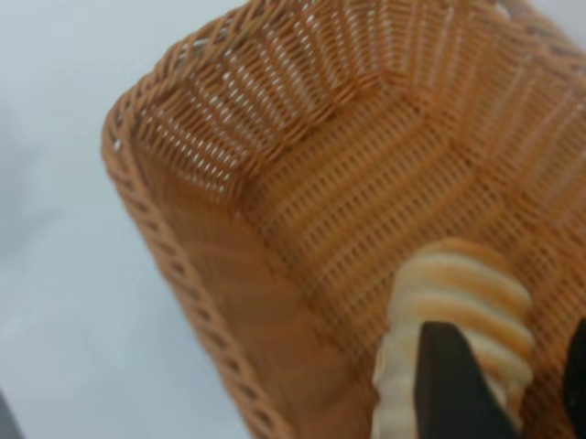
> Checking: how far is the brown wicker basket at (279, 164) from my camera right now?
35.1 centimeters.
